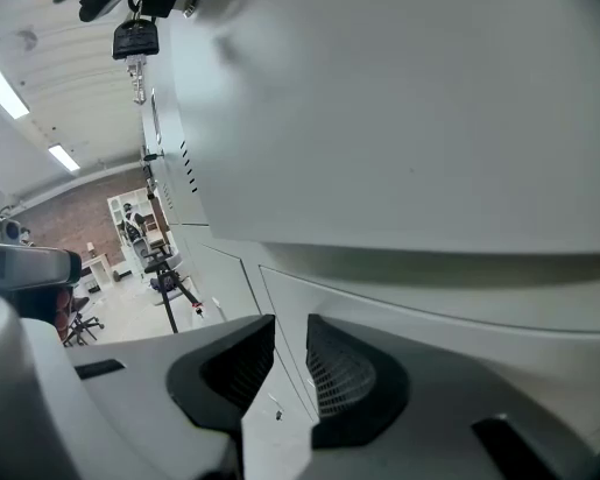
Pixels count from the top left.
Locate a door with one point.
column 411, row 99
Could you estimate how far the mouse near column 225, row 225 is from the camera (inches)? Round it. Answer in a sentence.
I don't see the mouse anywhere in the frame.
